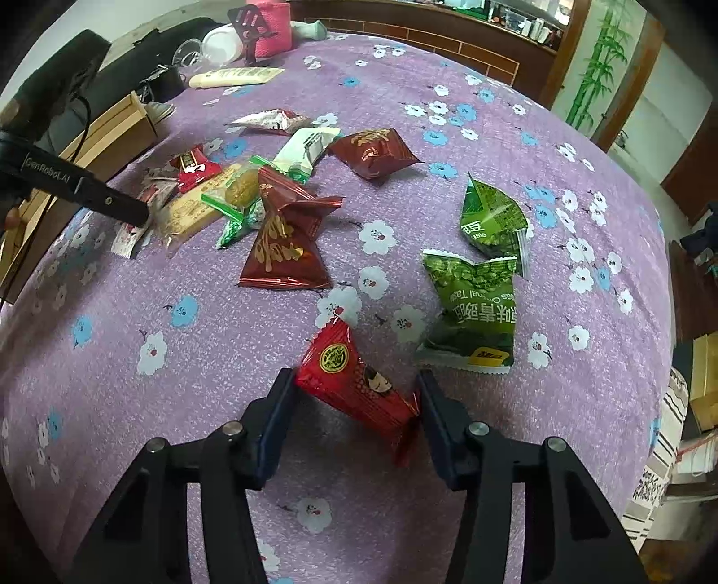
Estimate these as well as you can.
Is the distance from the camera to point (388, 169) smaller than the distance from the camera to point (371, 491)? True or false?
false
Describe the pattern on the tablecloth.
The purple tablecloth is printed with scattered white and blue flowers.
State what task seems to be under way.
Picking up wrapped snacks with a gripper
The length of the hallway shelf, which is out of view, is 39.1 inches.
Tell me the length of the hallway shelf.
39.1 inches
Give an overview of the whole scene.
A table with a floral cloth holds a scattering of small wrapped snacks in colours such as red, brown and green. A black two-fingered gripper is at the front, with another dark device reaching in from the left near a cardboard box. Part of a room is visible behind the table.
Measure how far the small red packet at (359, 382) and the green pea bag at (476, 306) are from each other. No need to be exact. Write numbers in words.
six centimetres
Between point (278, 257) and point (388, 205), how far is it? No need to be exact. Write numbers in words.
eight centimetres
